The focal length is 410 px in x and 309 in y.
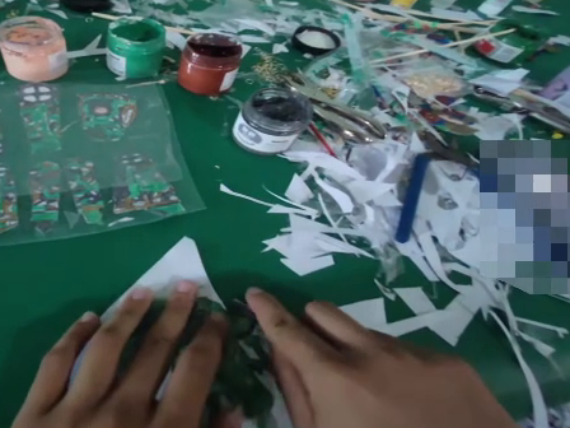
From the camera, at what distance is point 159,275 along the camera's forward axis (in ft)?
0.863

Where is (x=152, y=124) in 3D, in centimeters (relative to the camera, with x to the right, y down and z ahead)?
(-10.9, -9.6, 32.1)

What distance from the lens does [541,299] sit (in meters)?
0.354

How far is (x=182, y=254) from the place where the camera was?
27.5cm

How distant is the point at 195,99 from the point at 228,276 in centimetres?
20.2

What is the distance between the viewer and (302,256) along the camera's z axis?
305 mm

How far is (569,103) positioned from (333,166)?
31.7 centimetres

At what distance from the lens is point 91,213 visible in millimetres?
259

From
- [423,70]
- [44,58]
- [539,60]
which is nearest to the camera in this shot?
[44,58]

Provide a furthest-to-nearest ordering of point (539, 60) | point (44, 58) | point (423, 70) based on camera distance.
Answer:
point (539, 60), point (423, 70), point (44, 58)

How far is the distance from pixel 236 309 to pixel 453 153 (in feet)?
0.876

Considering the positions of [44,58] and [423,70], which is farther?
[423,70]

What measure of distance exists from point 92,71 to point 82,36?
7.1cm

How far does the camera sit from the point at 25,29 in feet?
0.934

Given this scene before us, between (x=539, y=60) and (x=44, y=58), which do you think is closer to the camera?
(x=44, y=58)

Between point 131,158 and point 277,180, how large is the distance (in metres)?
0.115

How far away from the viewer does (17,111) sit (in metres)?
0.281

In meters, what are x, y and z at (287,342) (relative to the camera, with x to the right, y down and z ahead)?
(-0.003, 0.080, 0.234)

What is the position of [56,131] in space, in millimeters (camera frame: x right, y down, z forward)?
(-178, -81, 286)

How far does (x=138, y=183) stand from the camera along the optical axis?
286mm

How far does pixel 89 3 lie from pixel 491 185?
478 millimetres

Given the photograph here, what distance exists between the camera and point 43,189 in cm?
26.0
